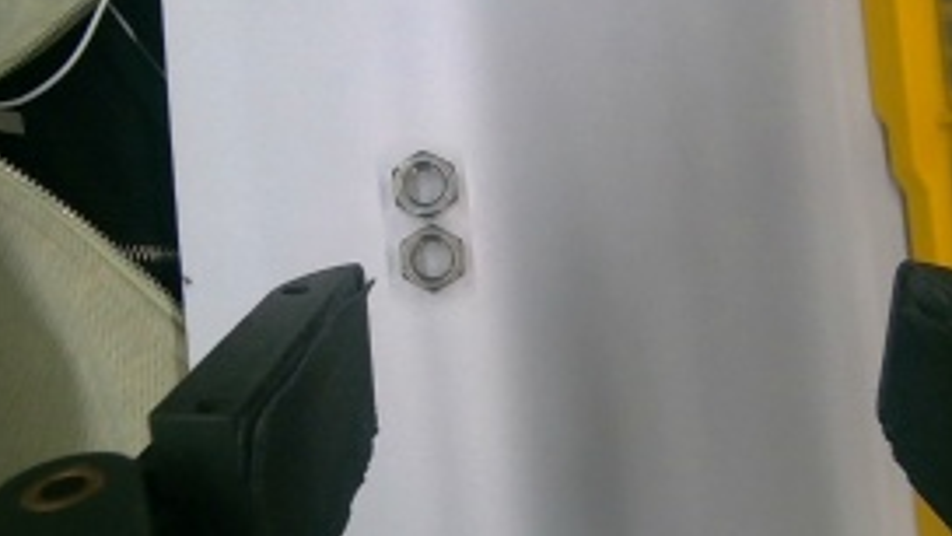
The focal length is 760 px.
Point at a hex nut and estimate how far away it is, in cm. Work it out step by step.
Location: (432, 250)
Opposite edges: (432, 225), (432, 289)
Span in the image = 289 - 225 = 64 px
Physical span ≈ 2.2 cm
Distance = focal length · physical span / span in the image = 760 · 2.2 / 64 = 26.1 cm
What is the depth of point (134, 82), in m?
0.295
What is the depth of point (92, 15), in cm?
28.5
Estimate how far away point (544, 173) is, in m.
0.272
